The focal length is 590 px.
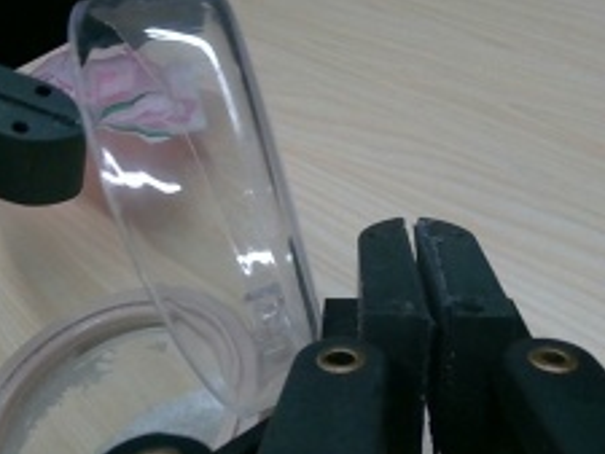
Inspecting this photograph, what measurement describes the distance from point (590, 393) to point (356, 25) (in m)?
0.43

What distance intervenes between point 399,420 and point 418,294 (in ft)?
0.06

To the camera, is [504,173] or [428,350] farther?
[504,173]

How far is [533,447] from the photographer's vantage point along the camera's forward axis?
59 mm

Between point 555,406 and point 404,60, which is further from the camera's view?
point 404,60

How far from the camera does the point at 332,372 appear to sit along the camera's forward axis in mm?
69

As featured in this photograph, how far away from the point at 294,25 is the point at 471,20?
0.14m

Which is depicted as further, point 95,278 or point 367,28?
point 367,28

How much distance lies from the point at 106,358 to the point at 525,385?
14.5cm

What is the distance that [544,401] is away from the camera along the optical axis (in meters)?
0.06

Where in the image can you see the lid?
[197,178]

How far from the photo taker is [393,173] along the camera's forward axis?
32.7cm

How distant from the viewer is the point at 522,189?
11.70 inches

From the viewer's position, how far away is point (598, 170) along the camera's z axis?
294 millimetres

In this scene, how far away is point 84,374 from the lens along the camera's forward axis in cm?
17.8

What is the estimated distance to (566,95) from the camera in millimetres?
343

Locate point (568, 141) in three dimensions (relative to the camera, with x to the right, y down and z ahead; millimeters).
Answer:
(149, -48, 314)

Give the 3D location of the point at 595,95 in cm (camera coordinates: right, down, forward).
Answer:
(17.7, -8.0, 33.7)
